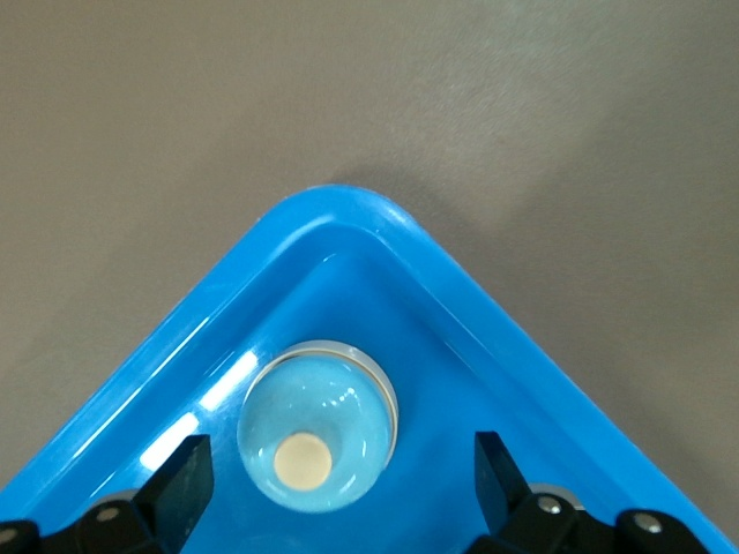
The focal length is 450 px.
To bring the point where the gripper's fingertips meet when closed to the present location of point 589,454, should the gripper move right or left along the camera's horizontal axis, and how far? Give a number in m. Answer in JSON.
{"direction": "right", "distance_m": 0.086}

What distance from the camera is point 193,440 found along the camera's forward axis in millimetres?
142

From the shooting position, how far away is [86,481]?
0.606ft

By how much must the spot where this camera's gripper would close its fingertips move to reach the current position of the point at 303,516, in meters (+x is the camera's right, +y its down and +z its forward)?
(-0.020, 0.045, 0.031)

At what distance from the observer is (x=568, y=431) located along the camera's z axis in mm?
154

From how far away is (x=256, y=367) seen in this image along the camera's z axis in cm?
19.0

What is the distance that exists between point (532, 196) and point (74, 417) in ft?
0.642

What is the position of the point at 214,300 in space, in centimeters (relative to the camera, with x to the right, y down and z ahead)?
(-5.5, 0.8, 15.7)

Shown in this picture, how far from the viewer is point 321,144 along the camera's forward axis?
0.182 meters

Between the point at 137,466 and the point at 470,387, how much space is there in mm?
150

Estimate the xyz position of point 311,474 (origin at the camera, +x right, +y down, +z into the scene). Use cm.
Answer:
(-2.1, 6.6, 14.9)

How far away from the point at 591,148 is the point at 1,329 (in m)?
0.264

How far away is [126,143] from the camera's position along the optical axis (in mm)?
187

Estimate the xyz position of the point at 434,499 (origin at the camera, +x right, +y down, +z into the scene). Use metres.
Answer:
(0.027, 0.095, 0.191)

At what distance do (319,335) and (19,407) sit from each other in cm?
14.3

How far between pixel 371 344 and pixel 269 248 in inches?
2.40

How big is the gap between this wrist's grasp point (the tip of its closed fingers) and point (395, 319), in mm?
52

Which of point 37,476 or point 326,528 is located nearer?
point 37,476

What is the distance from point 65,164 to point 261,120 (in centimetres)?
8.8

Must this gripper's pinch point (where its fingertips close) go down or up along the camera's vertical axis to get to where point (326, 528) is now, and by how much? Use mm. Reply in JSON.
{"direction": "down", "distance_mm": 50}

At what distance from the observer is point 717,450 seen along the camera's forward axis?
0.604 feet

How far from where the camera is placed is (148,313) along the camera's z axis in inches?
7.59

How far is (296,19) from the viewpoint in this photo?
0.586 ft
